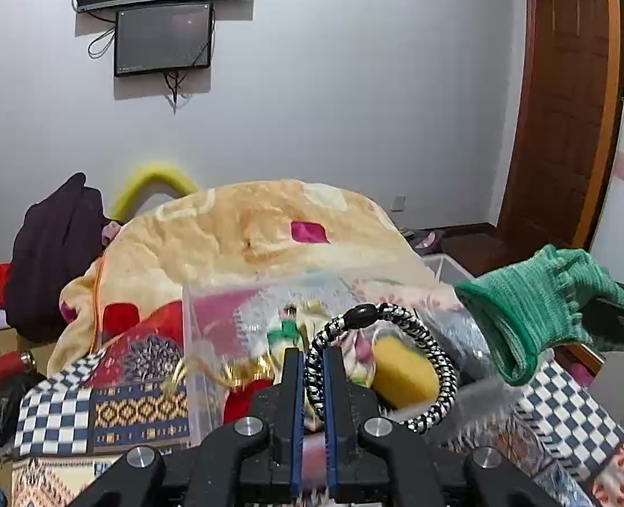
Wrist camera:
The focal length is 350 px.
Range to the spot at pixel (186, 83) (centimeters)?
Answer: about 128 cm
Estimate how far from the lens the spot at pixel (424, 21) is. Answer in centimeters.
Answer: about 151 cm
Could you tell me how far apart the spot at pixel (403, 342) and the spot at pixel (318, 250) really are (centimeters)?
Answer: about 50 cm
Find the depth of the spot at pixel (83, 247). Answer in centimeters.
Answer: about 68 cm
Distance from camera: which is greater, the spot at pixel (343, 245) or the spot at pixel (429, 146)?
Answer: the spot at pixel (429, 146)
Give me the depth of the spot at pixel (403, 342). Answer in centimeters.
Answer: about 23 cm
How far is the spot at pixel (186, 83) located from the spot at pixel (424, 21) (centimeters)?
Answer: about 125 cm
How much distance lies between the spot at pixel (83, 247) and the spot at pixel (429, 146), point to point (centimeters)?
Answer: about 179 cm
